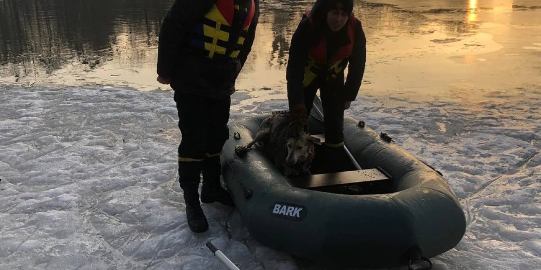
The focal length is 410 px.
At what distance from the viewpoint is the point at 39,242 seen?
11.1ft

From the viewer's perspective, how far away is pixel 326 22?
145 inches

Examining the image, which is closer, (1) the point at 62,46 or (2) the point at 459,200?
(2) the point at 459,200

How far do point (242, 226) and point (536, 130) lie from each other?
4.68m

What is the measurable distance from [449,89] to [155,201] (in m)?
6.56

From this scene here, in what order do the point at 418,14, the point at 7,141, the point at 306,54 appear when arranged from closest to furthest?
the point at 306,54, the point at 7,141, the point at 418,14

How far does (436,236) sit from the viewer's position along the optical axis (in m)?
2.83

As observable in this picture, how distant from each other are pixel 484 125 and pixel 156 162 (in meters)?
4.76

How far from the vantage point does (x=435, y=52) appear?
37.7 feet

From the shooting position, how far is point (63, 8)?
2194 cm

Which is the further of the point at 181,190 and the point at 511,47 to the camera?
the point at 511,47

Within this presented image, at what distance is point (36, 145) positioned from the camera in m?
5.42

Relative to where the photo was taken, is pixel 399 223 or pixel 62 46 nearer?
pixel 399 223

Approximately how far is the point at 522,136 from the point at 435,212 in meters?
3.71

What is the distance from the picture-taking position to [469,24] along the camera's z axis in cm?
1542

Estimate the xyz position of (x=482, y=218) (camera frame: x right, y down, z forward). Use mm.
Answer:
(1935, 761, 3795)

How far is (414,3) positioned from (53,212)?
2237 cm

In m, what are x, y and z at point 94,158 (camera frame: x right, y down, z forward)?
(-2.16, 0.29, 5.11)

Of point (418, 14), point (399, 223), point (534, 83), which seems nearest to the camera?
point (399, 223)

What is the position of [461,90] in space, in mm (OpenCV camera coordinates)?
(3789, -891, 8242)

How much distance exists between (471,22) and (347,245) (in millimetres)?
15854

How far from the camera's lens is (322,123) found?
4.88 metres

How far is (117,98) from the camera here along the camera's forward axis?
7699 mm
